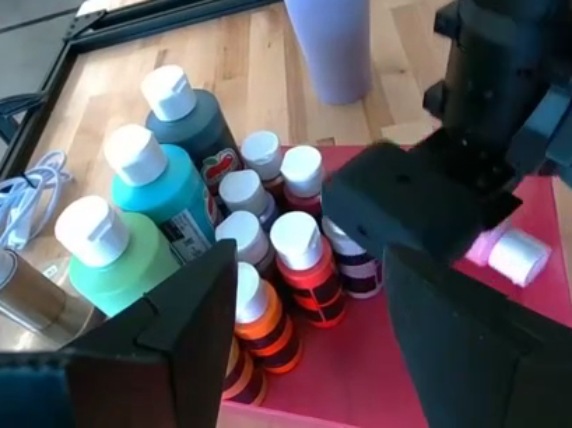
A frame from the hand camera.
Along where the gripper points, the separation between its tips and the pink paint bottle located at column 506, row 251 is 4.9 in.
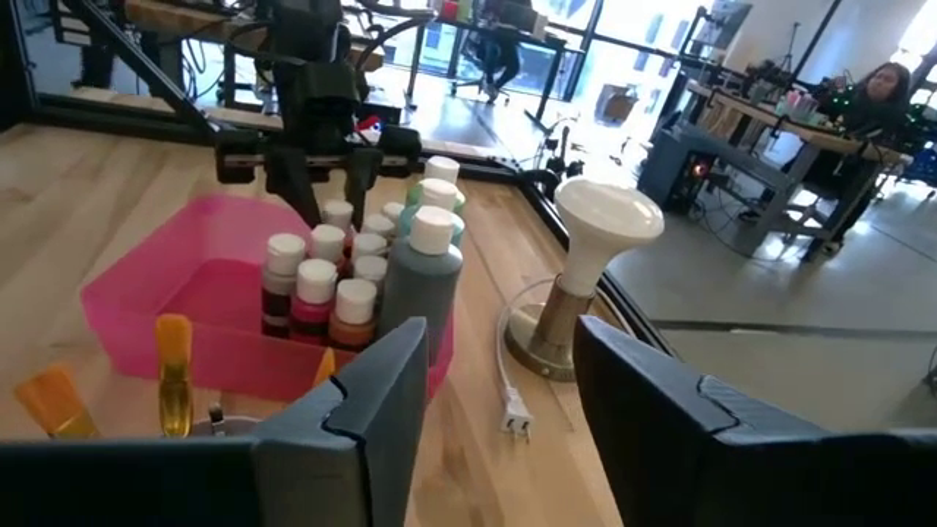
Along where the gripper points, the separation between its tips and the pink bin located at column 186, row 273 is 12.3 in.
